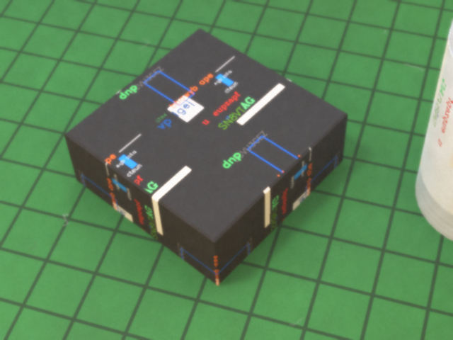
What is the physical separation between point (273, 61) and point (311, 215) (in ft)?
0.282

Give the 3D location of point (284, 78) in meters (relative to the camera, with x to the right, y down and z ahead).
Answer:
(0.023, -0.036, 0.340)

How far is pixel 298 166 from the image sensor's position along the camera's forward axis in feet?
1.040

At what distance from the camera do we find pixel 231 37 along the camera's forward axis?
39.9cm

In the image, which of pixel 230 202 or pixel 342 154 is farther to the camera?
pixel 342 154

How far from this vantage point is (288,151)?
12.47 inches

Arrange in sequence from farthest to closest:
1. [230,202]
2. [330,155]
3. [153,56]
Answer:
[153,56] → [330,155] → [230,202]

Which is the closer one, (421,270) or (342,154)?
(421,270)

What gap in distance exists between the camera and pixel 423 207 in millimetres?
331

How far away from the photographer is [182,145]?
1.050ft

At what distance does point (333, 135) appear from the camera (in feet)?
1.077

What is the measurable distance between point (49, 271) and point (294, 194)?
96 millimetres

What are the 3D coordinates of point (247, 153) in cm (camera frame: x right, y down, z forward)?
(0.8, -0.6, 31.7)

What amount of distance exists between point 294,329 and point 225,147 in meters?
0.070

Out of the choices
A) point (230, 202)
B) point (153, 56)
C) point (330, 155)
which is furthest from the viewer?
point (153, 56)

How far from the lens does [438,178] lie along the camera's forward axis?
0.311 m

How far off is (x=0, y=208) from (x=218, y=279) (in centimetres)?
9.4

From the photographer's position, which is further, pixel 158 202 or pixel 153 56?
pixel 153 56

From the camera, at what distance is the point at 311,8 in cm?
41.0

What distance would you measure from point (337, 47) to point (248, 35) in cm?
4.1

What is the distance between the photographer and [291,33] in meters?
0.399

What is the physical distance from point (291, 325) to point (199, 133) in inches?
3.08

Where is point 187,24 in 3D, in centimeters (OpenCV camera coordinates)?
(-1.8, -6.8, 40.5)
